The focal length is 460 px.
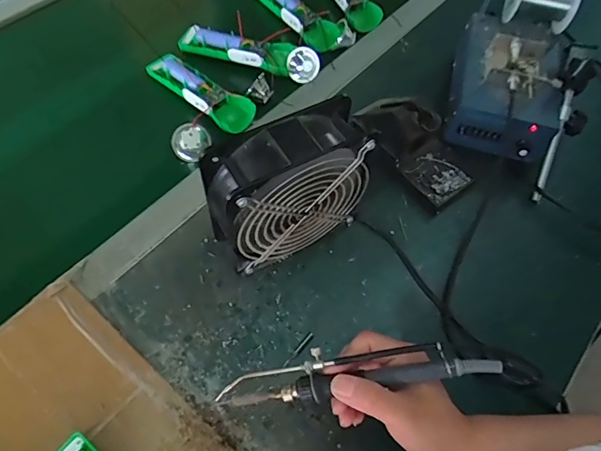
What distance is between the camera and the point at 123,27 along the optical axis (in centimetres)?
68.0

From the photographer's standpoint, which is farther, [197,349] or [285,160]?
[197,349]

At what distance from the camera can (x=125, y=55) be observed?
0.692m

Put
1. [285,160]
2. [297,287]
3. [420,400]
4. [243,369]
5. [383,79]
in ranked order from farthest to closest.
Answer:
1. [383,79]
2. [297,287]
3. [243,369]
4. [285,160]
5. [420,400]

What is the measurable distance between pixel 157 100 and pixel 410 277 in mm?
491

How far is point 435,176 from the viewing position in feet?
1.676

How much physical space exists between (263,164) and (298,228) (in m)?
0.094

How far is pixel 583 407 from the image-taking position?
88.5cm

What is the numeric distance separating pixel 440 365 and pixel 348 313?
0.441 feet

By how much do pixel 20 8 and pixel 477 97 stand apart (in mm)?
619

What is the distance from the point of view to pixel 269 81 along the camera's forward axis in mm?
561

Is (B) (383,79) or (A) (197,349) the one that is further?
(B) (383,79)

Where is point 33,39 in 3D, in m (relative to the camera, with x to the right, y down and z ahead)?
(-0.384, -0.267, 0.660)

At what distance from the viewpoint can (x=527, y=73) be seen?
0.445 m

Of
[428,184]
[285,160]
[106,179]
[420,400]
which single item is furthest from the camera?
[106,179]

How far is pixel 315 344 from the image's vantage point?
0.430 m

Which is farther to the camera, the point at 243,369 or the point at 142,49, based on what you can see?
the point at 142,49

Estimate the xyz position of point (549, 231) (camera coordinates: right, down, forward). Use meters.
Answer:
(0.257, 0.006, 0.473)

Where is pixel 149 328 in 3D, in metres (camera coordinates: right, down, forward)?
(-0.142, 0.096, 0.430)

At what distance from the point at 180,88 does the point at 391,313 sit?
362mm

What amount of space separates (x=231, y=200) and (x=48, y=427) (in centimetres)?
24.5

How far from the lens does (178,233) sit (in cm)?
47.8

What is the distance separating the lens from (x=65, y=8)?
658 millimetres
